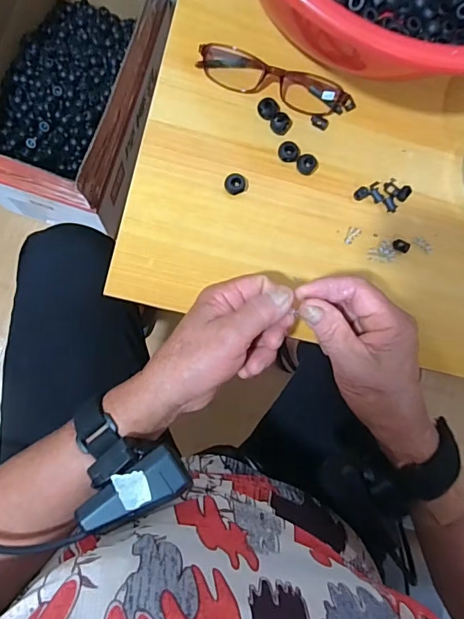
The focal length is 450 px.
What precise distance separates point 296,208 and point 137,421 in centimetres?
22.9

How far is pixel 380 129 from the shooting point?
1.365 feet

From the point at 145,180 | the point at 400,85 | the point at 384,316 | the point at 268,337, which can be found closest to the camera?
the point at 384,316

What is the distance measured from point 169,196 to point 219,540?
0.266 meters

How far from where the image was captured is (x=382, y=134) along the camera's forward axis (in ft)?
1.365

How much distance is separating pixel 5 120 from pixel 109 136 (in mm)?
193

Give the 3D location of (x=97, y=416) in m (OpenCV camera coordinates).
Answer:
(-0.091, 0.072, 0.303)

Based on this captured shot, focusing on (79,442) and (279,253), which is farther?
(279,253)

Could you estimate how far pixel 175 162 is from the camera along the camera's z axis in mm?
388

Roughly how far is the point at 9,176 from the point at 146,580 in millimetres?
572

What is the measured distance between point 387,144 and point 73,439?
36.7 cm

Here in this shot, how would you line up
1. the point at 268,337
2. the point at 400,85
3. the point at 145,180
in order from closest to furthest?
the point at 268,337 → the point at 145,180 → the point at 400,85

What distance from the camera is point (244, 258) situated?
0.386 metres

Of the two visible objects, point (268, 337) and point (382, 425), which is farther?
point (268, 337)

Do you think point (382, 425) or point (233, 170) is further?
point (233, 170)

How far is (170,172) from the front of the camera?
38.6 centimetres

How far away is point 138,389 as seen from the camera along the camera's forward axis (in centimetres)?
30.7

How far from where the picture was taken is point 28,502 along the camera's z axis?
0.291 metres

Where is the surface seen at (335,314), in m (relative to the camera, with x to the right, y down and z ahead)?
(0.070, 0.004, 0.304)

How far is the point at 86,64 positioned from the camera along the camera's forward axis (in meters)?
0.706

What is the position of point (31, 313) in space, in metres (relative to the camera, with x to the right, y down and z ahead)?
(-0.179, 0.003, 0.401)

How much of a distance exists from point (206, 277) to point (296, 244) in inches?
3.42

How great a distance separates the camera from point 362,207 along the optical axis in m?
0.410
